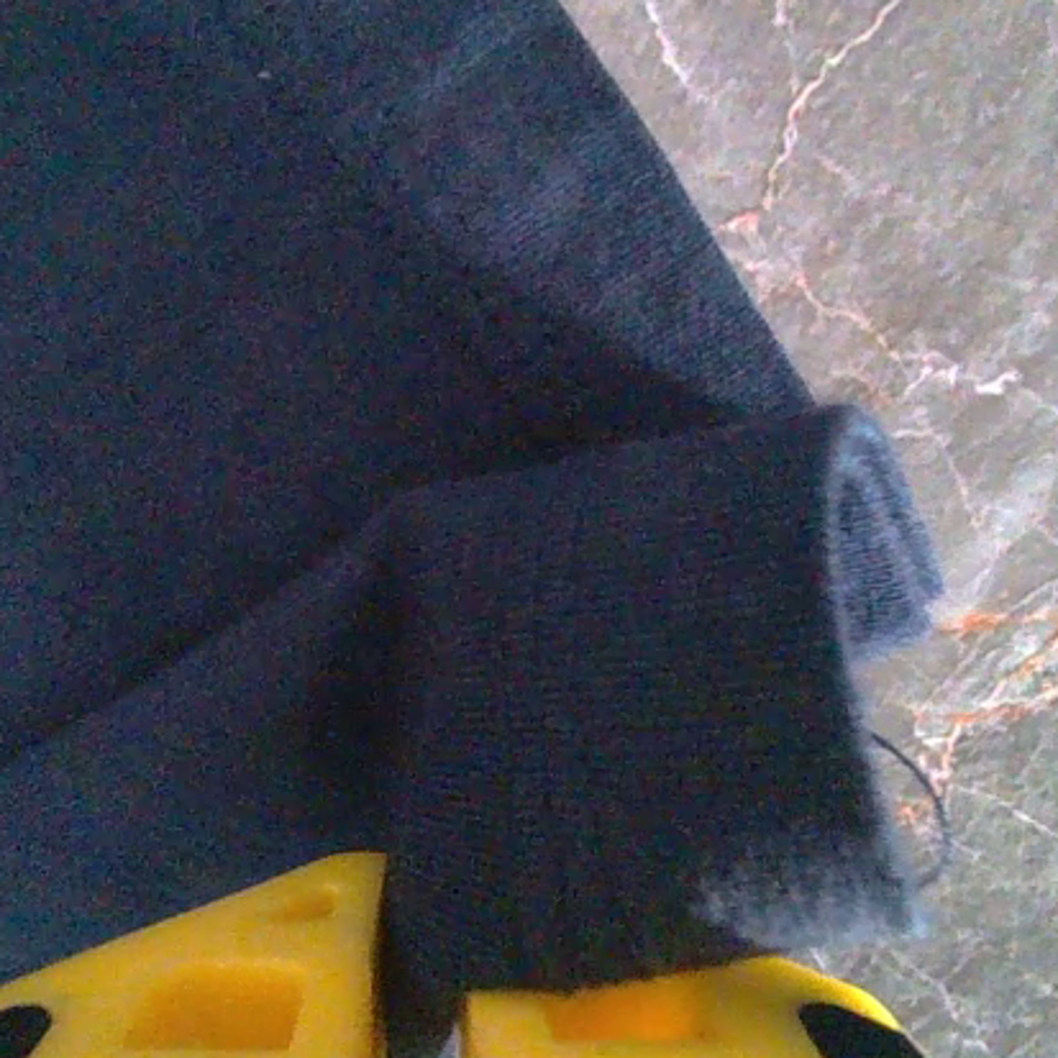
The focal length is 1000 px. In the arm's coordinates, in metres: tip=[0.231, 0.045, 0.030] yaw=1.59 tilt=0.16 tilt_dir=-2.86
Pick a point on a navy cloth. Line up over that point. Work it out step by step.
Navy cloth: at (208, 436)
Where the gripper would land: (424, 896)
Error right in the picture ~ -0.021 m
Error up in the picture ~ 0.040 m
Picture right, in the arm's axes = (cos(yaw), sin(yaw)) = (cos(1.59), sin(1.59)) = (-0.019, 1.000)
Picture up, in the arm's axes = (-sin(yaw), cos(yaw)) = (-1.000, -0.019)
Move = error right * picture right + error up * picture up = -0.021 * (-0.019, 1.000) + 0.040 * (-1.000, -0.019) = (-0.040, -0.022) m
New position = tip + move = (0.231, 0.045) + (-0.040, -0.022) = (0.191, 0.023) m
Length of the move = sqrt((-0.040)**2 + (-0.022)**2) = 0.046 m
Lined up already (within 0.02 m)? 0.046 >= 0.02, so no
